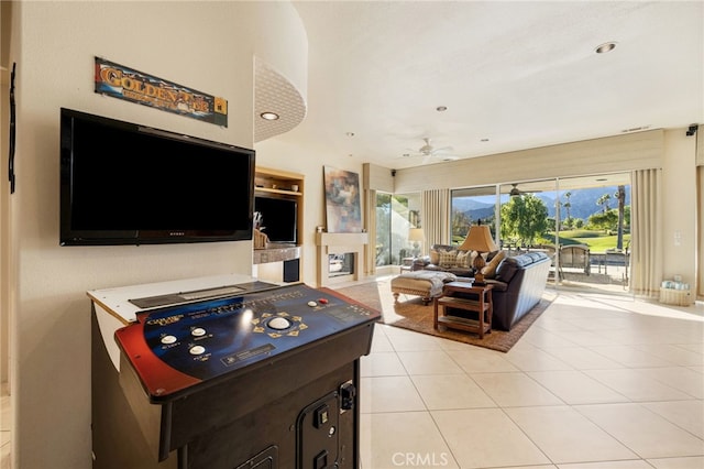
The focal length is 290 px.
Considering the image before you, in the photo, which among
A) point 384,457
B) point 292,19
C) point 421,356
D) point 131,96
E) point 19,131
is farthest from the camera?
point 421,356

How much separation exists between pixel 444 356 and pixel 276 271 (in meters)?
2.66

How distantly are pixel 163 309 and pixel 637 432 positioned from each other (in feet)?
8.86

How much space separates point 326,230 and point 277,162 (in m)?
1.76

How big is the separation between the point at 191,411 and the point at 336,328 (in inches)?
16.8

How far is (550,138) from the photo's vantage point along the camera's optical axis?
5.44m

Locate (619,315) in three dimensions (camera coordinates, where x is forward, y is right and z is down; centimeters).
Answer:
(428, 390, 118)

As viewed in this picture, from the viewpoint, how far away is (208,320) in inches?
33.9

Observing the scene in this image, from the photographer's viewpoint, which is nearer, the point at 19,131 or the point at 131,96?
the point at 19,131

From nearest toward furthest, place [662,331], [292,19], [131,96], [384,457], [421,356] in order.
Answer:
1. [131,96]
2. [384,457]
3. [292,19]
4. [421,356]
5. [662,331]

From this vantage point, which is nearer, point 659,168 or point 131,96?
point 131,96

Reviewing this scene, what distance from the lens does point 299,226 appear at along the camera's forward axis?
19.3ft

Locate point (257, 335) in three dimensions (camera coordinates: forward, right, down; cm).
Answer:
(82, -26, 28)

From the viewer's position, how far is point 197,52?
1.41 meters

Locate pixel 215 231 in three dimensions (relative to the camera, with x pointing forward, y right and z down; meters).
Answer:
(1.42, -0.66, -0.01)

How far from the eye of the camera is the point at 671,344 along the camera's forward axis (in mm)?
3172

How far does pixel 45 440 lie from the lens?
1060 millimetres

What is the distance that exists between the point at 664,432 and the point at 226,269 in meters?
2.80

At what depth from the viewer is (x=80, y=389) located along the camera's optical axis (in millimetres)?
1124

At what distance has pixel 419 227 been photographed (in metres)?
8.12

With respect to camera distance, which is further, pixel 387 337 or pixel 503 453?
pixel 387 337

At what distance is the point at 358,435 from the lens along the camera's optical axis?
115 centimetres

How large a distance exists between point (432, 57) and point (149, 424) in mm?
3301
